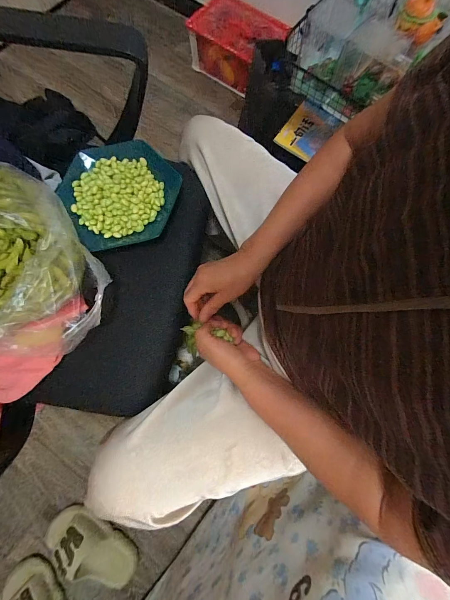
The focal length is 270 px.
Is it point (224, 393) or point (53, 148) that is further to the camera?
point (53, 148)

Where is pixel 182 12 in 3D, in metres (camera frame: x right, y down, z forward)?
(-0.174, -1.193, 1.050)

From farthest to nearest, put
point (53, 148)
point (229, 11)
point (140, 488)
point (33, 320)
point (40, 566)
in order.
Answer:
point (229, 11)
point (40, 566)
point (53, 148)
point (33, 320)
point (140, 488)

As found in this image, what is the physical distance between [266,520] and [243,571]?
7.8 cm

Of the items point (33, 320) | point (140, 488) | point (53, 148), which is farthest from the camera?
point (53, 148)

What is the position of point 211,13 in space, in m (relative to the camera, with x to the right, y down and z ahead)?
(-0.050, -1.077, 0.945)

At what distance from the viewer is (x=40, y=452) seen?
2.644 feet

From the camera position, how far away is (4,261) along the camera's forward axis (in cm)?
41.1

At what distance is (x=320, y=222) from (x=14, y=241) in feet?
1.427

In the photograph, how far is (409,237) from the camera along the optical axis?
0.196 meters

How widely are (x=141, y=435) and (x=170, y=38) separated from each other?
1381 millimetres

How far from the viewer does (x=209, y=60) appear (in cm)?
94.5

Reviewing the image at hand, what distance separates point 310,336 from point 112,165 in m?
0.425

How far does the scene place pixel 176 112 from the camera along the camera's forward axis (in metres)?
1.002

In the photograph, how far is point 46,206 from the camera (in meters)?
0.404

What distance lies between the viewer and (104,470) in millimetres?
358

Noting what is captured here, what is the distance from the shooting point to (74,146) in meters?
0.498

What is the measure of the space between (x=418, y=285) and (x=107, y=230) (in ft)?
1.409

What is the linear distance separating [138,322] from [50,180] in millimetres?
288

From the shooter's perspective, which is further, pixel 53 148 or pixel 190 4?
pixel 190 4

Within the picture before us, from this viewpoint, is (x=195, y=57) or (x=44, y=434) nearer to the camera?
(x=44, y=434)

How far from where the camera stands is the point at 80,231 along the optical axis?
449mm

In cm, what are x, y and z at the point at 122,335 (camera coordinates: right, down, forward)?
(-18.6, 6.1, 51.9)
